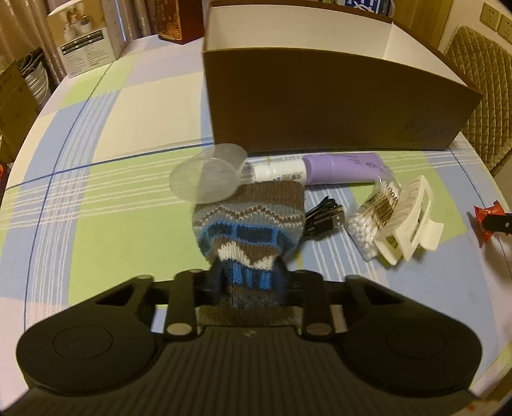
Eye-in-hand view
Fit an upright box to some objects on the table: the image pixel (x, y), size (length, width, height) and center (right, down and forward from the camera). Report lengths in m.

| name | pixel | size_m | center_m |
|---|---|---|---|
| cotton swab pack | [410, 225] | [0.080, 0.056, 0.050] | [0.141, 0.021, 0.182] |
| purple tube | [328, 168] | [0.100, 0.035, 0.027] | [0.093, -0.041, 0.228] |

